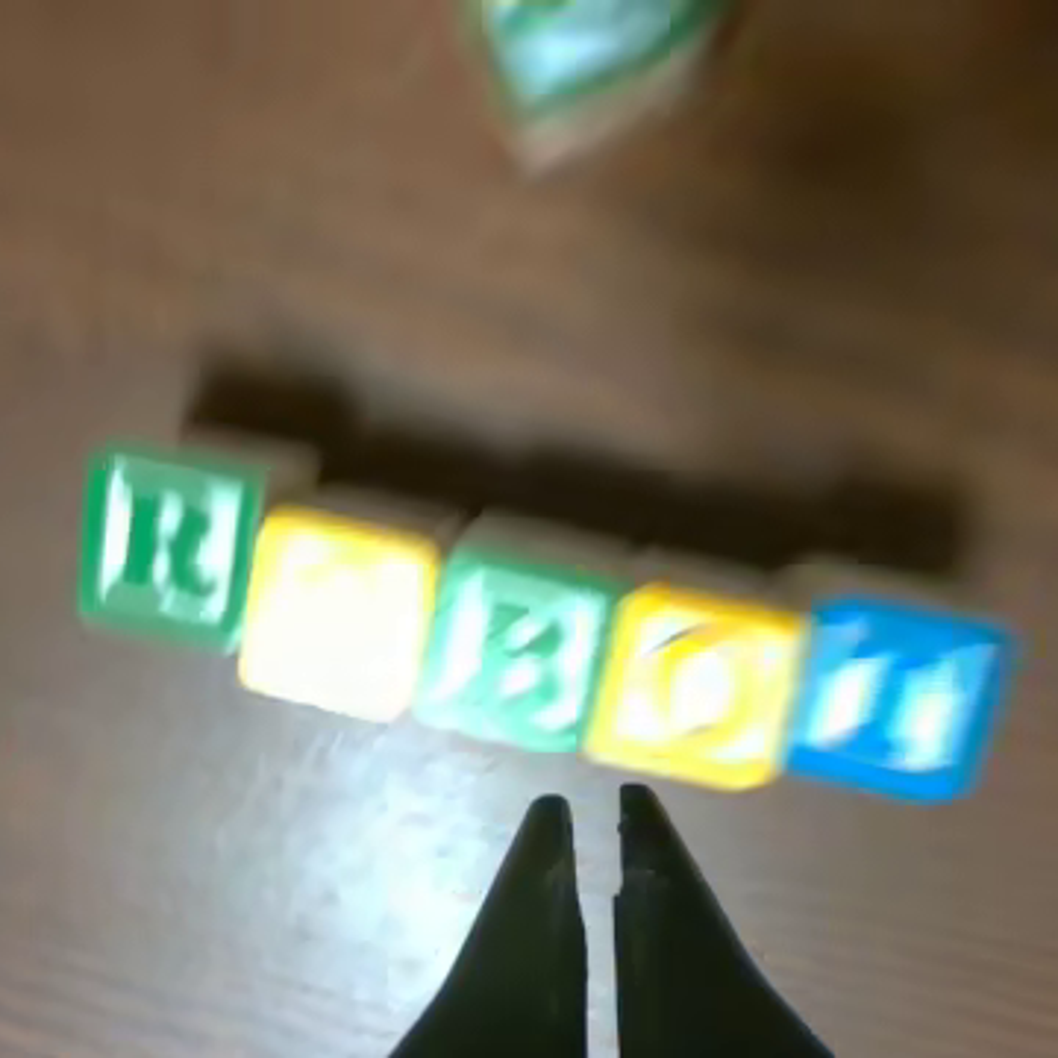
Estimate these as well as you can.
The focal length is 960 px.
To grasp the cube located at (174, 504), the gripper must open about 0.028 m.
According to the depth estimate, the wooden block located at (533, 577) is 0.156 m from the camera.
